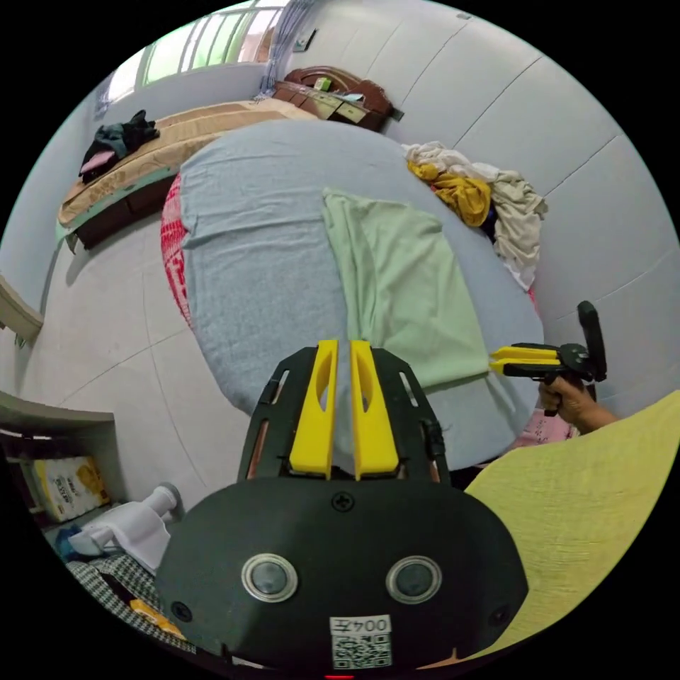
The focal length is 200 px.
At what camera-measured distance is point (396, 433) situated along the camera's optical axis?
0.070 m

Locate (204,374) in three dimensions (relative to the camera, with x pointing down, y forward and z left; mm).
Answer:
(144, 905, 738)

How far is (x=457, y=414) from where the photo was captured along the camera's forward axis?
29.7 cm

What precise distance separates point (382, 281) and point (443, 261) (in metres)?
0.211

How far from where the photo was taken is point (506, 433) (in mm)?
337

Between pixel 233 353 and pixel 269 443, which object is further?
pixel 233 353

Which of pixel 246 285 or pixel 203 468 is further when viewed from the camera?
pixel 203 468

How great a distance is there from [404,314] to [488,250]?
0.632 m

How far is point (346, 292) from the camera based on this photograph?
0.889 feet

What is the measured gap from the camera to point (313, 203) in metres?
0.332

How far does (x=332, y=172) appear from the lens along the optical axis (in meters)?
0.396

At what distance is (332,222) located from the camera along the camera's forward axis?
0.310m

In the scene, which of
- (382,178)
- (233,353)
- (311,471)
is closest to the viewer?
(311,471)

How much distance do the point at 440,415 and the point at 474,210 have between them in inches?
28.81

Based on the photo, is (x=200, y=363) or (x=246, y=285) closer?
(x=246, y=285)

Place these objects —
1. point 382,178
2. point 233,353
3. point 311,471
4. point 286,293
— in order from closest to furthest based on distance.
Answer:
point 311,471 < point 233,353 < point 286,293 < point 382,178

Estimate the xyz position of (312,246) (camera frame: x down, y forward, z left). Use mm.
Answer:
(-162, 297, 49)

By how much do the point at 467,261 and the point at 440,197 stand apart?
1.117 feet

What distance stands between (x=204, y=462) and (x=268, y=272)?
1.068 m

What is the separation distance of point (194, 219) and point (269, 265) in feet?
0.562

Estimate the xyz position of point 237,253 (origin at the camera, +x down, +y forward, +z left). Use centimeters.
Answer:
(-13.6, 24.9, 15.4)

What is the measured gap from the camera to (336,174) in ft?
1.308

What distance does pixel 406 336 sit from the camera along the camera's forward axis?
0.291 meters
